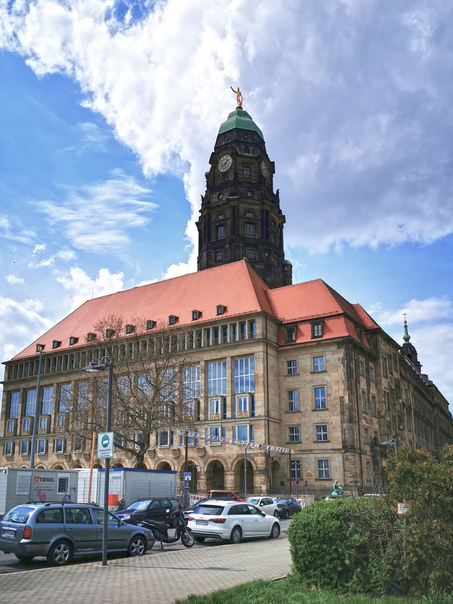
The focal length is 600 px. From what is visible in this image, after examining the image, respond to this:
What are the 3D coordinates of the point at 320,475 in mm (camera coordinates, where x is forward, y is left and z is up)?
(51031, -8036, -14775)

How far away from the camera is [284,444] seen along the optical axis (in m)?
53.8

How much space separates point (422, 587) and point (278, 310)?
48.9 m

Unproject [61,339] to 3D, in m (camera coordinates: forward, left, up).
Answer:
(71.44, 19.64, -4.52)

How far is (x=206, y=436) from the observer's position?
46.4 metres

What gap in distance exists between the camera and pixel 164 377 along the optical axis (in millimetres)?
42844

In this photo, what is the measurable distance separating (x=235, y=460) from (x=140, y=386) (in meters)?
12.8

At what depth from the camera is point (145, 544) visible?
741 inches

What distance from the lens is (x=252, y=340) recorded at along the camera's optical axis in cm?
5491

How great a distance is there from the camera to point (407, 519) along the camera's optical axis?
11.3 m

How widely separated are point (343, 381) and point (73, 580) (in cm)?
4093

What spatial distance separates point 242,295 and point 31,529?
4422 centimetres

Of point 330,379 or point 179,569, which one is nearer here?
point 179,569

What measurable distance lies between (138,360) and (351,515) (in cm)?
3765

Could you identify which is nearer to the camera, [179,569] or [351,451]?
[179,569]

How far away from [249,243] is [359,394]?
2956 cm

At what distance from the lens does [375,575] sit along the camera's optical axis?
11.2 metres

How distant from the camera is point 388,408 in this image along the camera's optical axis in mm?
61344

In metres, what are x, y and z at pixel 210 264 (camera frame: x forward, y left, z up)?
(78.44, 2.09, 4.87)

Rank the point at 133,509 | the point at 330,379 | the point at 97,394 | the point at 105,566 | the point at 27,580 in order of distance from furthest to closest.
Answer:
the point at 330,379 → the point at 97,394 → the point at 133,509 → the point at 105,566 → the point at 27,580

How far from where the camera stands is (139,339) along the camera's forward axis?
57.1 m

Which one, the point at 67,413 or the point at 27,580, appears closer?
the point at 27,580

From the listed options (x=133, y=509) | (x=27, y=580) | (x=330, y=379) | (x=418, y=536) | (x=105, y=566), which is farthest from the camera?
(x=330, y=379)
